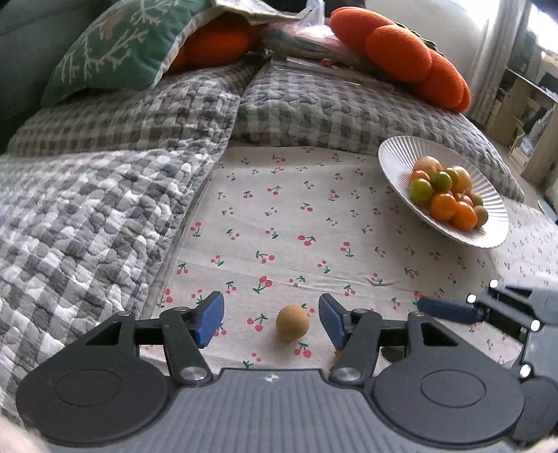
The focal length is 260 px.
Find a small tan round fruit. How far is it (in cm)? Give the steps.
Position in the image: (292, 321)
Edge pixels: (275, 323), (309, 323)
Size in pixels = 309 - 275 = 34 px
True size: about 2.6 cm
Depth = focal length * true size / size in pixels = 260 * 2.6 / 34 = 19.9 cm
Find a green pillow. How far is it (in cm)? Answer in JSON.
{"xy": [122, 45], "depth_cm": 26.2}
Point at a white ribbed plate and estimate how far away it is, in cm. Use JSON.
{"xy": [394, 157], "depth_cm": 31.2}
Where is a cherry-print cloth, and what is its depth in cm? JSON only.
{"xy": [296, 216], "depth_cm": 27.7}
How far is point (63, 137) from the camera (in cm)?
31.4
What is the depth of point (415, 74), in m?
0.347
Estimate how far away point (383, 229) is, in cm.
27.3
